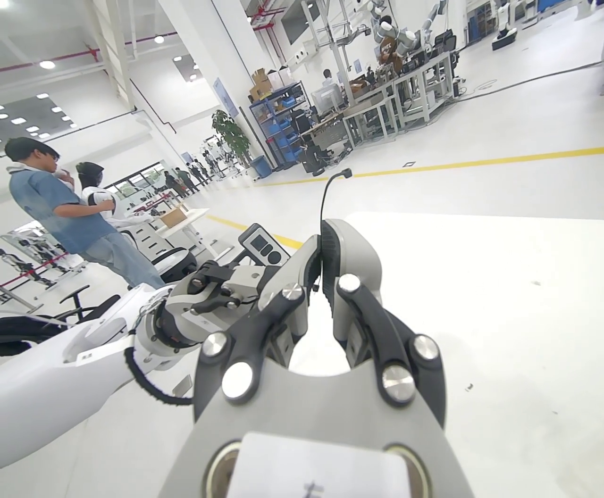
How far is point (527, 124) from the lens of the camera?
7.010ft

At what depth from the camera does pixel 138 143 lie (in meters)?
5.903

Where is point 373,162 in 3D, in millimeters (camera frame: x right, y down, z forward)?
(812, -1069, 3183)

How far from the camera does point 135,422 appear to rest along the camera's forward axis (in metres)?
1.319

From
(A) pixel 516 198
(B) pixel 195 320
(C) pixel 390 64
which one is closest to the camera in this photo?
(B) pixel 195 320

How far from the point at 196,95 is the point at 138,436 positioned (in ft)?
25.920

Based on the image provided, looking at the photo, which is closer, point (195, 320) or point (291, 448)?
point (291, 448)

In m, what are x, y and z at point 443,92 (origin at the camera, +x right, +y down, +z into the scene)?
(2.173, -2.471, 3.704)

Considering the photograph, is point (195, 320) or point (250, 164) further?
point (250, 164)

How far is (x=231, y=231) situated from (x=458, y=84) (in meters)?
5.121

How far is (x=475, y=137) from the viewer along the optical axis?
7.880 ft

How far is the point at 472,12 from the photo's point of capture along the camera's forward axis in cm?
462.3

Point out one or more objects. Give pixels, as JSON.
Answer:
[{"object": "zip tie", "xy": [324, 198]}]

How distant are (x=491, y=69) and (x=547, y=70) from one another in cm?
136.3

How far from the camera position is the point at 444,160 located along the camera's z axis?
7.539 feet

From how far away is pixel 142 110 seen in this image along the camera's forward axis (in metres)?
5.841

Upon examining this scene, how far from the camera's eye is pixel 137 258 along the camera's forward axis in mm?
1991

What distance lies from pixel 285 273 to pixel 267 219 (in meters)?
3.169
